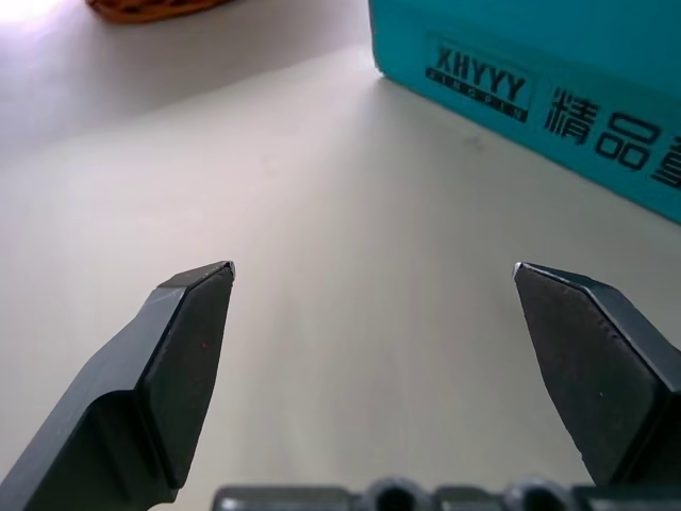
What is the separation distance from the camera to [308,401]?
12.5 centimetres

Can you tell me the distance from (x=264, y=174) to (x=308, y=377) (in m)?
0.100

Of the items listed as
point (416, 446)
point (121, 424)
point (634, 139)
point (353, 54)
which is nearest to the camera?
point (121, 424)

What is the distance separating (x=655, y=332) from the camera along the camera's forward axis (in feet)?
0.218

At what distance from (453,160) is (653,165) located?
71 millimetres

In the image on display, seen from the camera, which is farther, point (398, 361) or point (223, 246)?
point (223, 246)

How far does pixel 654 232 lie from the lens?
148 mm

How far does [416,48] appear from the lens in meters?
0.188

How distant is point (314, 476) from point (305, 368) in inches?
1.20

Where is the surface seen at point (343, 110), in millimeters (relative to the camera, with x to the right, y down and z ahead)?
(2, -74, 213)

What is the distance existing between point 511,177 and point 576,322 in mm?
108

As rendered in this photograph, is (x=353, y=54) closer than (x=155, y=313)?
No

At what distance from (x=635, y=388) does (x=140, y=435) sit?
0.242ft

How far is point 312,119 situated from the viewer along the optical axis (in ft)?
0.692

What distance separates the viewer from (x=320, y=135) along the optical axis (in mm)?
203

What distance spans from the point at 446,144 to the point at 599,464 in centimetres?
14.6

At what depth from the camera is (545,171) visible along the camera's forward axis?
0.559 feet

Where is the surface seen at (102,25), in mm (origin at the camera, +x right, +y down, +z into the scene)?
(-179, -175, 314)

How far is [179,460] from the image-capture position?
6.8cm

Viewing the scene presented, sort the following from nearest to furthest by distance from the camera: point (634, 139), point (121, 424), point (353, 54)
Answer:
point (121, 424) → point (634, 139) → point (353, 54)

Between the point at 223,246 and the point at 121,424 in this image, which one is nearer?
the point at 121,424

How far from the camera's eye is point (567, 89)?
148 millimetres

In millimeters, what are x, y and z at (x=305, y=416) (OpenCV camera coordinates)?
(-10, 47, 122)
